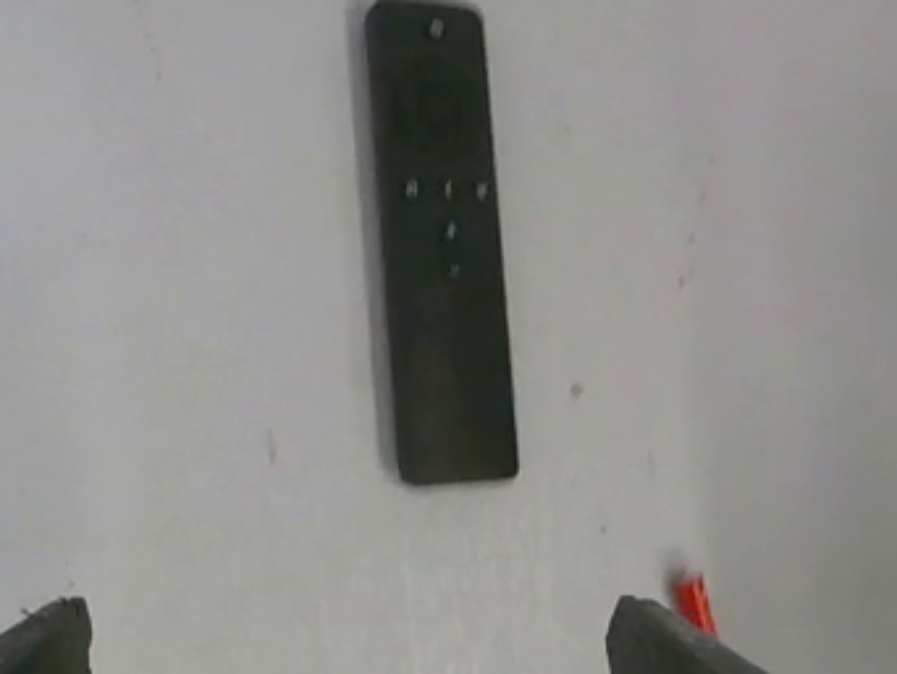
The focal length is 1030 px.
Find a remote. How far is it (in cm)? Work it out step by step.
Pixel: (426, 61)
Endpoints: (423, 0), (459, 482)
Span in pixels = sqrt((459 - 423)^2 + (482 - 0)^2) = 483 px
Physical span: about 14.9 cm
Depth = focal length * physical span / span in pixels = 1030 * 14.9 / 483 = 31.8 cm
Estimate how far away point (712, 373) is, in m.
0.354
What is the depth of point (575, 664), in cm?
33.6
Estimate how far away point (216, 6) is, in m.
0.302
